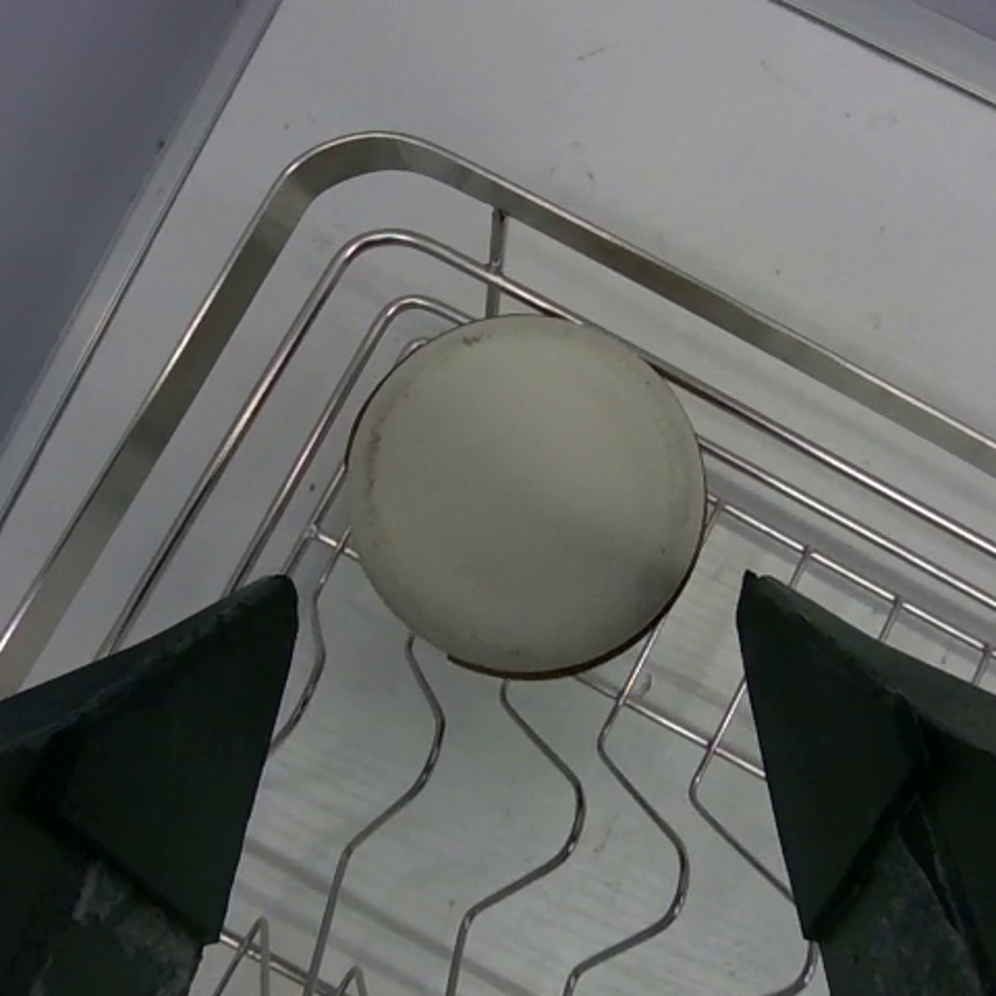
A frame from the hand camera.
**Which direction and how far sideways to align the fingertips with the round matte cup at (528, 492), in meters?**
0.004 right

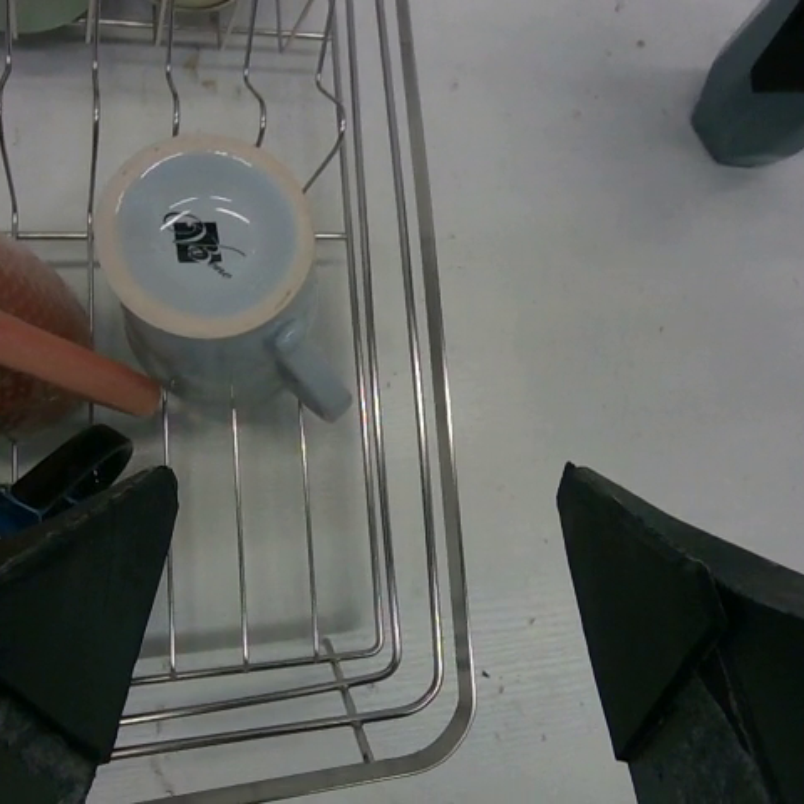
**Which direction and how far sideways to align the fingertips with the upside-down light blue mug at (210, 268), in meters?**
0.050 left

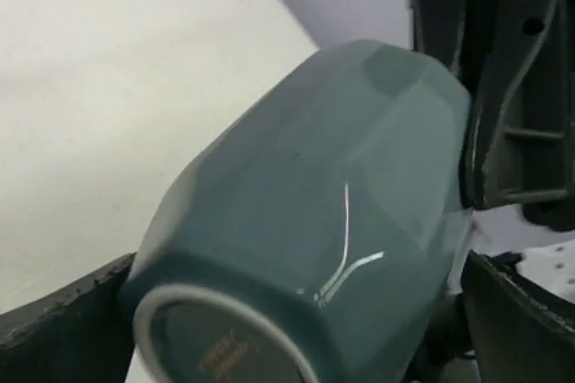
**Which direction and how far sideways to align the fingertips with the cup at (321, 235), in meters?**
0.006 right

